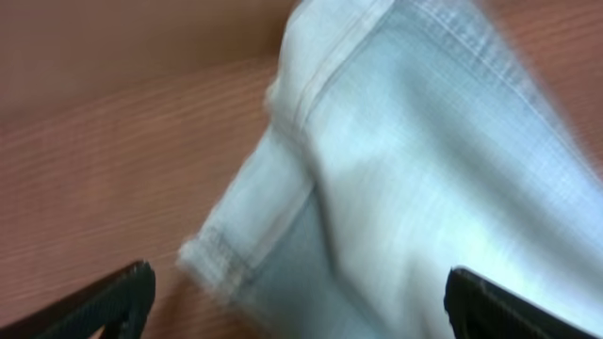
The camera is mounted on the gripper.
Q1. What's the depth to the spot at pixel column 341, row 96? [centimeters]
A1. Around 18.9 centimeters

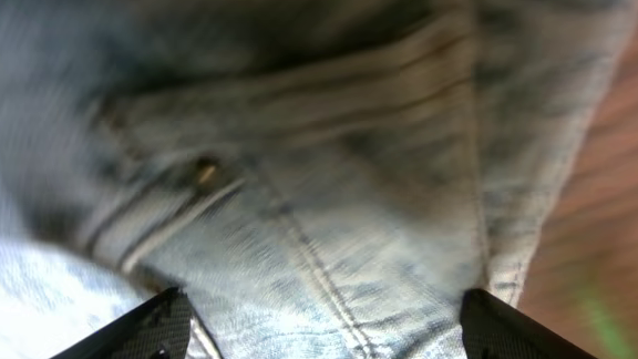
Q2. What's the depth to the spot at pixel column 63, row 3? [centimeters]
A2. Around 5.7 centimeters

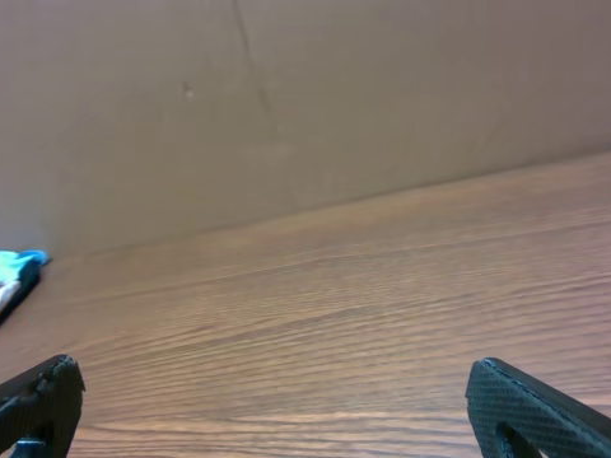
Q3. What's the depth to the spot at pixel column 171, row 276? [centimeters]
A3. Around 57.2 centimeters

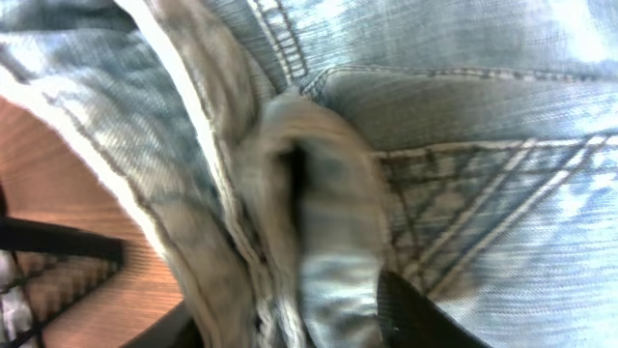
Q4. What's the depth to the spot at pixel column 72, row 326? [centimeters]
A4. Around 31.4 centimeters

